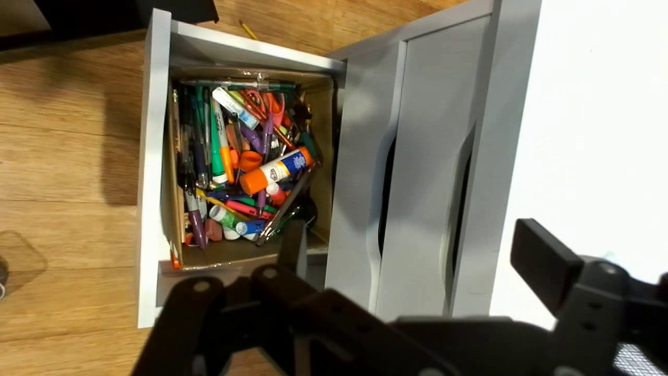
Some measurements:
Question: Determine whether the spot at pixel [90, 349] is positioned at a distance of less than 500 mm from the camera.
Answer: nope

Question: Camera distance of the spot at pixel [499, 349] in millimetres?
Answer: 86

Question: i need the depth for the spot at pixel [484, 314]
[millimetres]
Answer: 275

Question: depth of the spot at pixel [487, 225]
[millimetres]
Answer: 276

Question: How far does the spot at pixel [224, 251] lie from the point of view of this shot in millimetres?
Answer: 494

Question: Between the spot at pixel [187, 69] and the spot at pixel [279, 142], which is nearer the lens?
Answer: spot at pixel [187, 69]

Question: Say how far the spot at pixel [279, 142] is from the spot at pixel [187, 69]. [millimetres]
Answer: 149

